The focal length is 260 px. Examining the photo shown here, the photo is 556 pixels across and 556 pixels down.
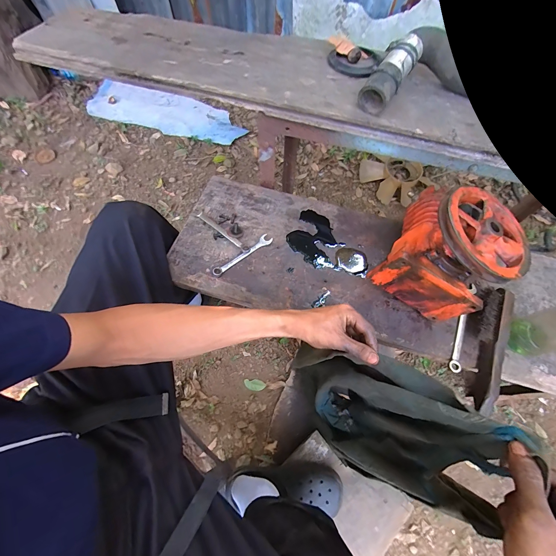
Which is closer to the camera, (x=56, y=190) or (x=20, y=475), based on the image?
(x=20, y=475)

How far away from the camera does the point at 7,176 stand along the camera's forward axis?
1099 mm

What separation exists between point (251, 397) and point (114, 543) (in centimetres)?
52.3

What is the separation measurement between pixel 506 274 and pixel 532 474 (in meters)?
0.23

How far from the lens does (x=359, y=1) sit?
1.12 m

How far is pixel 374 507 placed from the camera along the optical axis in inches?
25.96

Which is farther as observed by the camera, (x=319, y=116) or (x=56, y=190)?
(x=56, y=190)

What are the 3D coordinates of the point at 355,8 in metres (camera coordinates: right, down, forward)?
(0.328, -1.147, 1.122)

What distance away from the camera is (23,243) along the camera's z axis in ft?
3.22

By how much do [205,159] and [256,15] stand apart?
773 millimetres

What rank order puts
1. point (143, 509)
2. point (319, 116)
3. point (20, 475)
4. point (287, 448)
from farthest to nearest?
point (287, 448)
point (319, 116)
point (143, 509)
point (20, 475)

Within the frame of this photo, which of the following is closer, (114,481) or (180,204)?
(114,481)

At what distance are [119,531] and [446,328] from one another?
572 mm

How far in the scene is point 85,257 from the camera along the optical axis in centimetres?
41.1

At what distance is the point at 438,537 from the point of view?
0.69m

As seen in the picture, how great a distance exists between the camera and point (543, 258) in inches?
22.43

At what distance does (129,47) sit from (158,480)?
761mm

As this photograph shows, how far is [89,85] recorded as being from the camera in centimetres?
125.9

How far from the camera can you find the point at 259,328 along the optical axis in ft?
1.23

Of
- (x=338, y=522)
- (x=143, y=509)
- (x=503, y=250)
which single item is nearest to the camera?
(x=143, y=509)

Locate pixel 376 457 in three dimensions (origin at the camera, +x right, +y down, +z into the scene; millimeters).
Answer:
(162, 295, 433)

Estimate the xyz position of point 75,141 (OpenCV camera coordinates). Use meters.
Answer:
(-0.938, -0.631, 1.222)

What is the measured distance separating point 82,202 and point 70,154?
0.871ft
